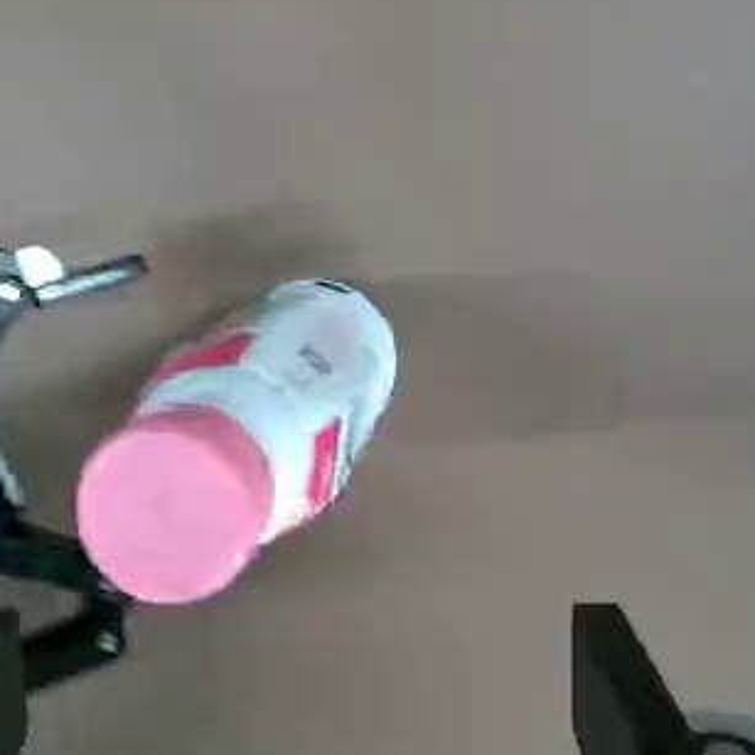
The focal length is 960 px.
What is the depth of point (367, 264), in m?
0.39
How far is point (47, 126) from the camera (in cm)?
40.0
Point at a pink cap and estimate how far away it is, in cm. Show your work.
Position in the image: (175, 488)
Opposite edges: (105, 574), (245, 434)
Size in pixels = √((245 − 105)² + (574 − 434)²) = 198 px
Actual size ≈ 4.2 cm
Depth = focal length × actual size ÷ size in pixels = 960 × 4.2 ÷ 198 = 20.4 cm
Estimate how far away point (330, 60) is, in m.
0.38
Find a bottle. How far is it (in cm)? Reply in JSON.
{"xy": [247, 431], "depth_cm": 21.4}
